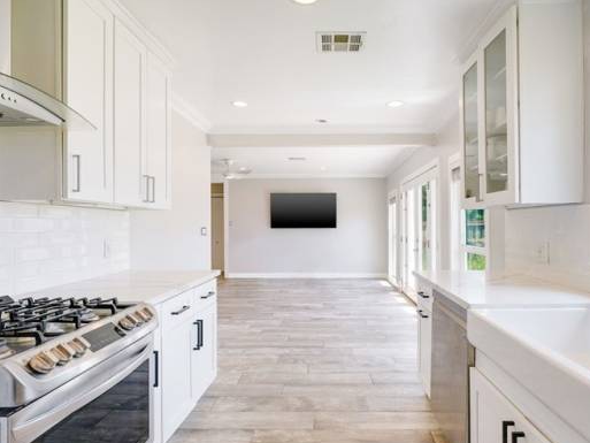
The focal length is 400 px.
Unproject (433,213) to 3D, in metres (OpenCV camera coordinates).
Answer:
(1.85, -0.11, 5.11)

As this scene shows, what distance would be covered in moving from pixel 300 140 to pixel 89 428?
413 centimetres

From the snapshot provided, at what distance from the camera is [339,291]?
7.31m

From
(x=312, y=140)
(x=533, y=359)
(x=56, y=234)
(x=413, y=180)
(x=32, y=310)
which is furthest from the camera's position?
(x=413, y=180)

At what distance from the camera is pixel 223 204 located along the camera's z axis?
32.2 ft

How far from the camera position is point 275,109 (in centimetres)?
425

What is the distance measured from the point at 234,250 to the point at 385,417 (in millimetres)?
7461

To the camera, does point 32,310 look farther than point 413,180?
No

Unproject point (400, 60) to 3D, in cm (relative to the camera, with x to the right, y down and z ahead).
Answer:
(79, -119, 290)

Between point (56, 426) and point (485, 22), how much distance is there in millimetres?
2771

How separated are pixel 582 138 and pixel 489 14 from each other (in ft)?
2.91

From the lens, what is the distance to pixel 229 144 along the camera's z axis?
516cm

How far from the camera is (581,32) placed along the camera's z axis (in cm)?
196

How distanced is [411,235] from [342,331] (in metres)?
3.01

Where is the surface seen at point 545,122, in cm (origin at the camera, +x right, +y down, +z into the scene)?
(131, -51, 196)

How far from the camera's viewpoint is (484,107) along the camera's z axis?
2338mm

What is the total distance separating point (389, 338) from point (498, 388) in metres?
2.89

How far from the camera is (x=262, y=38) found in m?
2.65

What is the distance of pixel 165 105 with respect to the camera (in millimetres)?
2907

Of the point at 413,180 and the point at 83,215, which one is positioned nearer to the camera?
the point at 83,215

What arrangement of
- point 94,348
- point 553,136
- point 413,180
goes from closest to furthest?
point 94,348 → point 553,136 → point 413,180

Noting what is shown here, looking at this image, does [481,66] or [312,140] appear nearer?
[481,66]

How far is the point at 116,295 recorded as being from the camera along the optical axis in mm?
2022
